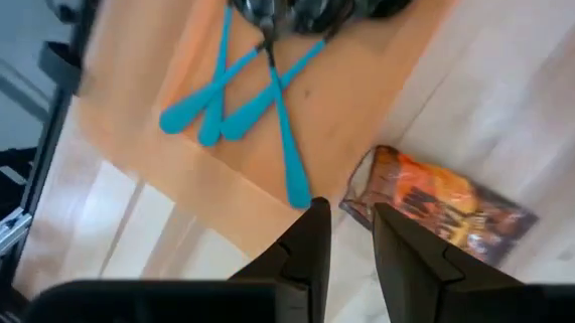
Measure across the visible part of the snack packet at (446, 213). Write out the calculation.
Physical size ≈ 12.5 cm
Endpoints: (351, 177), (517, 241)
Apparent size = √((517 − 351)² + (241 − 177)²) = 178 px
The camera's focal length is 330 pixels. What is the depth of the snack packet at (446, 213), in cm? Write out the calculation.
Depth = focal length × physical size / apparent size = 330 × 12.5 / 178 = 23.2 cm
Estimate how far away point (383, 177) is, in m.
0.224
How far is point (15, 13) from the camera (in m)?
0.302
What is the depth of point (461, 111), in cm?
22.2
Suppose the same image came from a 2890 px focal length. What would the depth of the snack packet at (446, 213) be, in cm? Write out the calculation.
Depth = focal length × physical size / apparent size = 2890 × 12.5 / 178 = 202.9 cm
